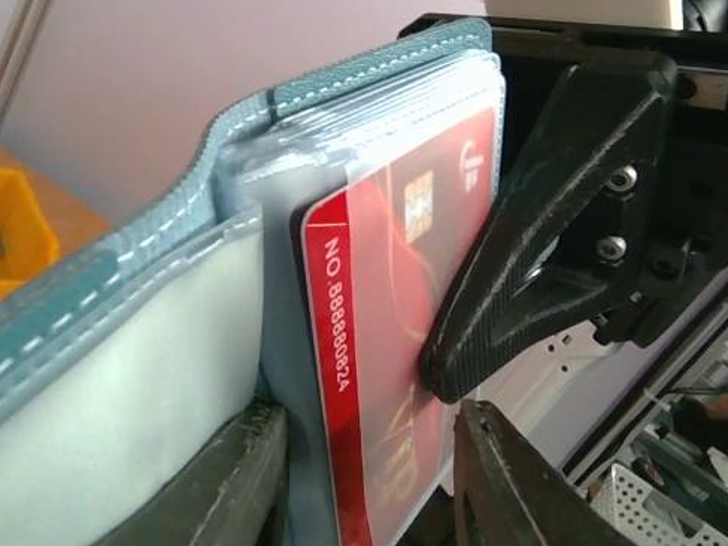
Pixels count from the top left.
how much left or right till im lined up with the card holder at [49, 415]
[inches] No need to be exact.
left by 1 inch
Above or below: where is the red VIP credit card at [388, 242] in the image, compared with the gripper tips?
above
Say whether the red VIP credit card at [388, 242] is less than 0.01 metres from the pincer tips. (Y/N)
N
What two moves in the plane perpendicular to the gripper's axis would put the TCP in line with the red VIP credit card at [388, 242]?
right by 0.002 metres and up by 0.032 metres
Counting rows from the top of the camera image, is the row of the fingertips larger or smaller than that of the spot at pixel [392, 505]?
smaller
